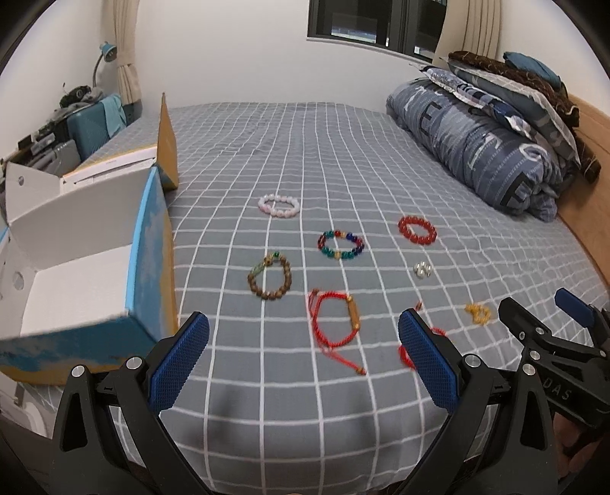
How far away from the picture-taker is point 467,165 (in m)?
0.57

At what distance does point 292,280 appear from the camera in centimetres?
28.3

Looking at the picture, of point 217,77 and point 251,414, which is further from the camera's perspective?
point 217,77

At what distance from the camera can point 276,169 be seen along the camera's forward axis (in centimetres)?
54.5

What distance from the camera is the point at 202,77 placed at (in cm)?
90.1

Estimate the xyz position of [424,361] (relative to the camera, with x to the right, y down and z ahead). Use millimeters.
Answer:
(50, 46, 79)

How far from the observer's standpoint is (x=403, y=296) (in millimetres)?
274

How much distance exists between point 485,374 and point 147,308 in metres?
0.20

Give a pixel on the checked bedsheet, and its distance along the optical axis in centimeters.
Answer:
(343,160), 64.4 centimeters

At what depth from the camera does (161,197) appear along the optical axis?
0.27 m

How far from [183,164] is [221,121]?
0.44 m

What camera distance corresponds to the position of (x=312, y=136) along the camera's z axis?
0.79 metres

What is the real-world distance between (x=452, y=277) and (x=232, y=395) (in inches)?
12.96

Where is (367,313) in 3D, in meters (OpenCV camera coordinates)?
(0.074, 0.074, 0.253)

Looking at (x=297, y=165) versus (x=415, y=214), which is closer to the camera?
(x=415, y=214)

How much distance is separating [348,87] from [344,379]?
1266mm

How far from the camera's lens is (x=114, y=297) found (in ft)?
0.75

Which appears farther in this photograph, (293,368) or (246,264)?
(246,264)
